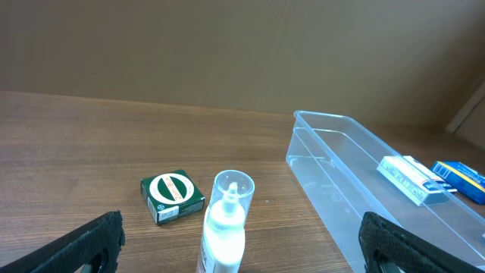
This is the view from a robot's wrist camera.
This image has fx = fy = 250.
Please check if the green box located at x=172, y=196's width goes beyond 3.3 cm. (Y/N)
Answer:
Y
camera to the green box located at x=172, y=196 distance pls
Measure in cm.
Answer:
31.1 cm
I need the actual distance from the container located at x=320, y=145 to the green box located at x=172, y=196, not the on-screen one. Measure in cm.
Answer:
22.3 cm
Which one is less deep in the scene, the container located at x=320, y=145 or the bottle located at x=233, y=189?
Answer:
the bottle
